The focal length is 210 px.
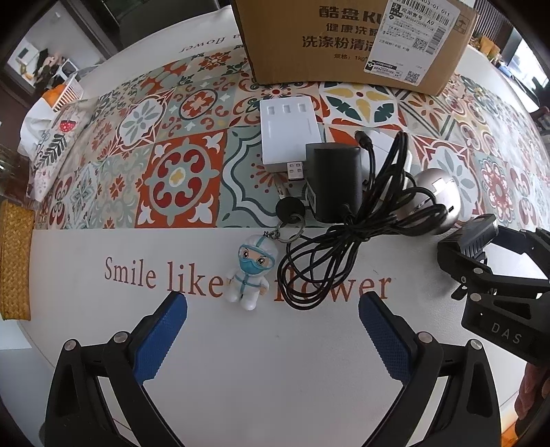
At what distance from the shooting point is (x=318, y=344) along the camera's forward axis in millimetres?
144

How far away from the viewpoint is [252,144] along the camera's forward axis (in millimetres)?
183

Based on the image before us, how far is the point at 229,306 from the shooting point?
15.8 cm

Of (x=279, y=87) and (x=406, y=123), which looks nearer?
(x=406, y=123)

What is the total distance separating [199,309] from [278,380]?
3.47 inches

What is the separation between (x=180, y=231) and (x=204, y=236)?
0.95 inches

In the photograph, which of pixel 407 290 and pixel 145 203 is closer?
pixel 407 290

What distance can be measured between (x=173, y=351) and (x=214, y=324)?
0.05 m

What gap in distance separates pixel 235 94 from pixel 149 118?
0.403ft

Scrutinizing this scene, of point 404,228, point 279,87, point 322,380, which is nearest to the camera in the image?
point 404,228

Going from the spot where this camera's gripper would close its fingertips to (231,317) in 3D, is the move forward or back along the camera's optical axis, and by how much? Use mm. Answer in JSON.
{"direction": "forward", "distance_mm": 25}

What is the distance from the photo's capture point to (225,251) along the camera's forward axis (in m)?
0.17

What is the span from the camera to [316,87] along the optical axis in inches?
7.48

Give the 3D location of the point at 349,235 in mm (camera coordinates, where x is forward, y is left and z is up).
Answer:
(100, -38, -1)

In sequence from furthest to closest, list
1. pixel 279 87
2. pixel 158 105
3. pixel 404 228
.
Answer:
1. pixel 158 105
2. pixel 279 87
3. pixel 404 228

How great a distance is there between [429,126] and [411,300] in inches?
7.40

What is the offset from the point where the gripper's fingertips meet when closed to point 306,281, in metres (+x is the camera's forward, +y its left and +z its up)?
(0.023, -0.026, -0.001)

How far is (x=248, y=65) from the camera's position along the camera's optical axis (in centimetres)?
21.2

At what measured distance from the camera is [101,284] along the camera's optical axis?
0.18m

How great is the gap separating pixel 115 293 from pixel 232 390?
0.506ft

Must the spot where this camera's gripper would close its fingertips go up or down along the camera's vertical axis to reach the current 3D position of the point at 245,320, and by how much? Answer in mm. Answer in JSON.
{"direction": "down", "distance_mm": 32}

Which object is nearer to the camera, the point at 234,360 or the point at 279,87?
the point at 234,360

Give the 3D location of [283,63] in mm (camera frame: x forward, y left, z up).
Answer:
(162, -10, 172)

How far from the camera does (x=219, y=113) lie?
197 mm

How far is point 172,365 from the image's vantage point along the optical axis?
6.02 inches

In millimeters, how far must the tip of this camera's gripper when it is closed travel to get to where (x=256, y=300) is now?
23

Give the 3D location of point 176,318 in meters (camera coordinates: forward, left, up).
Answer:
(0.096, 0.051, -0.044)
